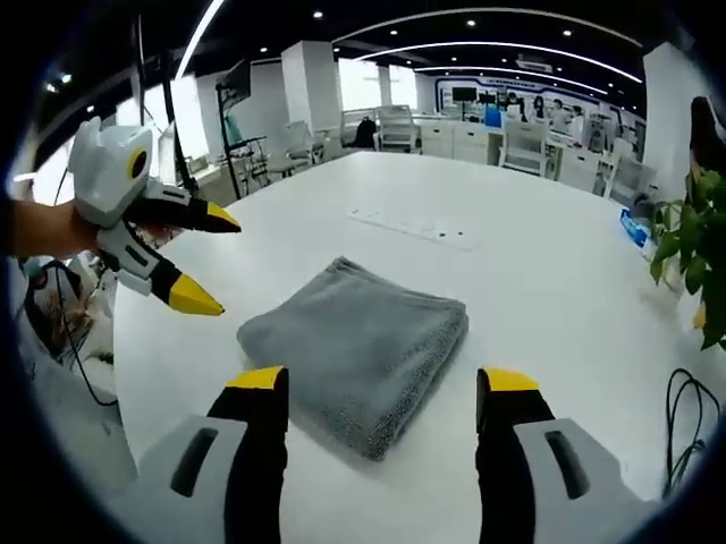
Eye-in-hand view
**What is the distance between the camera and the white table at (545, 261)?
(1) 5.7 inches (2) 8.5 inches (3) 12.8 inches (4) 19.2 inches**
(3) 12.8 inches

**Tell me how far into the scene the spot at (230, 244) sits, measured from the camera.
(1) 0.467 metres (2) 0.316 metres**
(1) 0.467 metres

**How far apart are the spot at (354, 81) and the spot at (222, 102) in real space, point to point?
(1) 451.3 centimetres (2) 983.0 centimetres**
(1) 451.3 centimetres

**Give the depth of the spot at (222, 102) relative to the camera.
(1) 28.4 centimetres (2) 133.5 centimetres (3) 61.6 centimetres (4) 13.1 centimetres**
(2) 133.5 centimetres

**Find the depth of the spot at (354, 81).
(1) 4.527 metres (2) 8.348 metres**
(1) 4.527 metres

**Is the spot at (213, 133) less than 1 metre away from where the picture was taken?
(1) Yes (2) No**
(2) No

